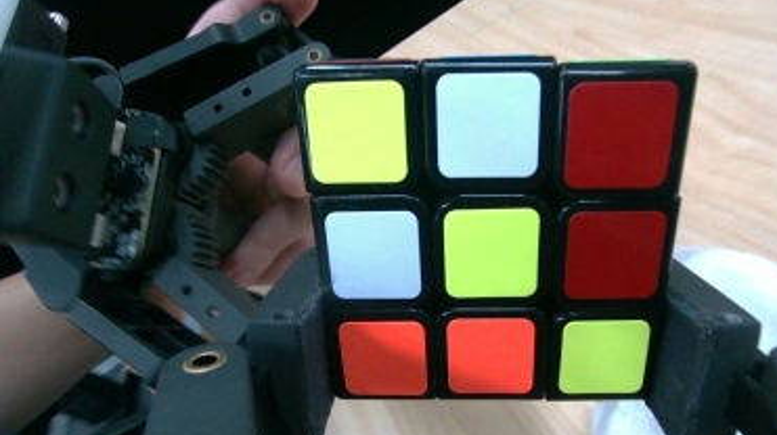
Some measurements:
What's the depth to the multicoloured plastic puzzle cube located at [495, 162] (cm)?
The multicoloured plastic puzzle cube located at [495, 162] sits about 7.0 centimetres away.
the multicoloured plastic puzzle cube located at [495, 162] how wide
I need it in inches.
roughly 2.3 inches
